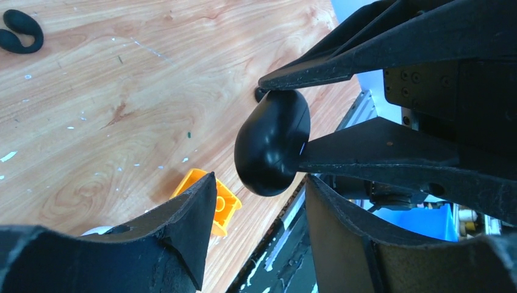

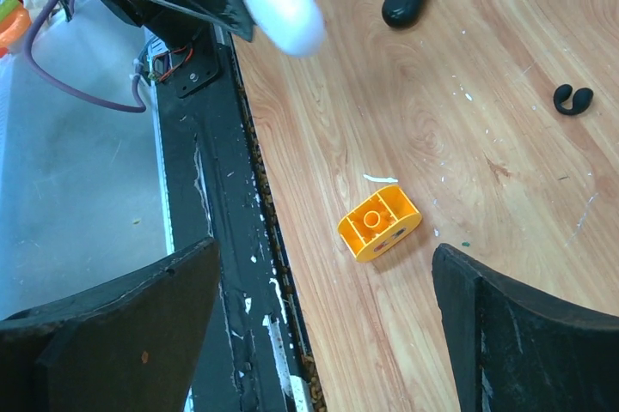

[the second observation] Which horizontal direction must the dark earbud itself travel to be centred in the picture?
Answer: left
